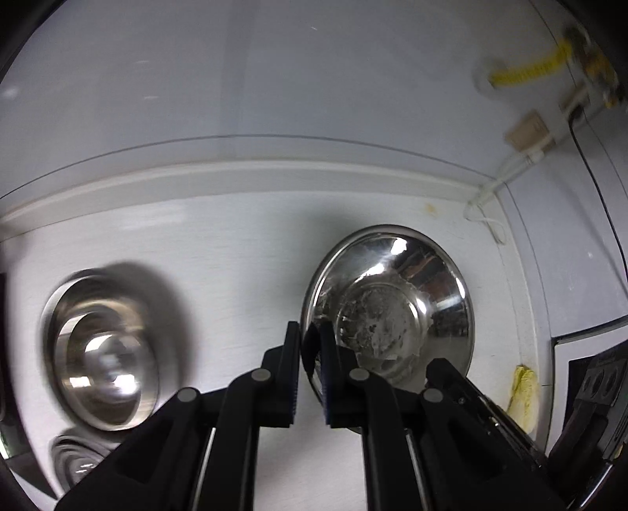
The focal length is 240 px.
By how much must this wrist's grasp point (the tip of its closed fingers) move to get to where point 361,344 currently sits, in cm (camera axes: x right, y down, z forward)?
(3.3, 1.7, 2.0)

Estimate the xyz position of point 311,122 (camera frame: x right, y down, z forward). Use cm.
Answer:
(0.1, -14.3, 21.2)

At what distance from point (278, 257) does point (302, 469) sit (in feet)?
0.895

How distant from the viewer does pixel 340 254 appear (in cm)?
14.0

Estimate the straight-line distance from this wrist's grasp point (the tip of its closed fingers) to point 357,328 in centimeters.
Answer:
3.6

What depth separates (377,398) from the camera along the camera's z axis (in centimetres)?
6.3

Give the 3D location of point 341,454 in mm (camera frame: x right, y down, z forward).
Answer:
(39, 240, 238)

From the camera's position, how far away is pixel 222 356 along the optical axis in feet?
0.784

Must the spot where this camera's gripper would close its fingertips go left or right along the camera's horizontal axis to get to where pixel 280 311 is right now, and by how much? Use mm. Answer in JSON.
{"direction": "left", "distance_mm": 35}

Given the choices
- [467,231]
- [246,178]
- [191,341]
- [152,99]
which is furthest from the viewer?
[467,231]

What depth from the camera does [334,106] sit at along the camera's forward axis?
19.3 centimetres

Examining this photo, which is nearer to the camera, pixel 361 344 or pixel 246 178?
pixel 361 344

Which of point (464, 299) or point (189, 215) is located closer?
point (464, 299)

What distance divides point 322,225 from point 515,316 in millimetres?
507

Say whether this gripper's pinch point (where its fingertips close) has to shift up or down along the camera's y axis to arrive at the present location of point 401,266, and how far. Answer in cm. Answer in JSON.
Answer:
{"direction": "up", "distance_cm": 3.4}

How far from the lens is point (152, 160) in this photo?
202 mm

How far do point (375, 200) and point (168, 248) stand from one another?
30.2cm

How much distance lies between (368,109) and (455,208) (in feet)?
1.143

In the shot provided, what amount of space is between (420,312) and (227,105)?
0.232 metres

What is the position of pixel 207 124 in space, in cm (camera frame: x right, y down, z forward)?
(-9.8, -13.3, 18.5)

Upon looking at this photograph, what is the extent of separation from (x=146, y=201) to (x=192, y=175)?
0.254 feet

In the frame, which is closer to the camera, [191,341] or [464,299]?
[464,299]

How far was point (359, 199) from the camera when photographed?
35.2cm

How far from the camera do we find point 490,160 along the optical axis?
287mm

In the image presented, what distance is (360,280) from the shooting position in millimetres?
152

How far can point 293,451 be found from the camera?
0.224m

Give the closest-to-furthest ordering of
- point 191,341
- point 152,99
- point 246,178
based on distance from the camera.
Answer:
point 152,99 < point 191,341 < point 246,178
